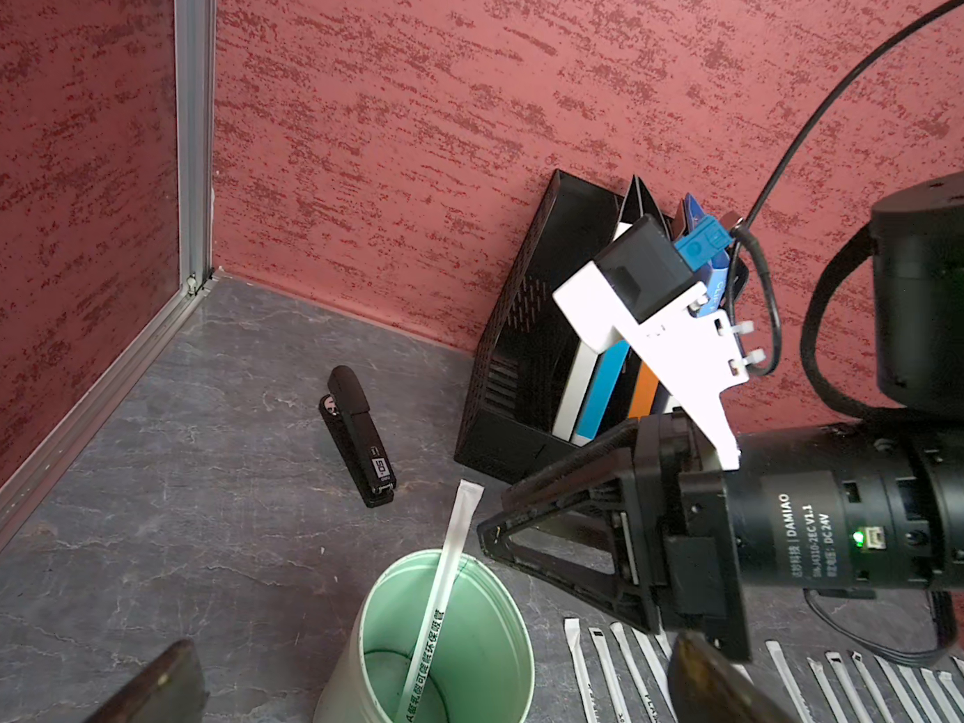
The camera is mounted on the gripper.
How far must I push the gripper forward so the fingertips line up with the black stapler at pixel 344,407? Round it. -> 0.38 m more.
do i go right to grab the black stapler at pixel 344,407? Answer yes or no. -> No
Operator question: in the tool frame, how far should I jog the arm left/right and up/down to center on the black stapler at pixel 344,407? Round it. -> Go 0.10 m to the left and 0.15 m down.
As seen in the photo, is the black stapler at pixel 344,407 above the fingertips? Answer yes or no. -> Yes.
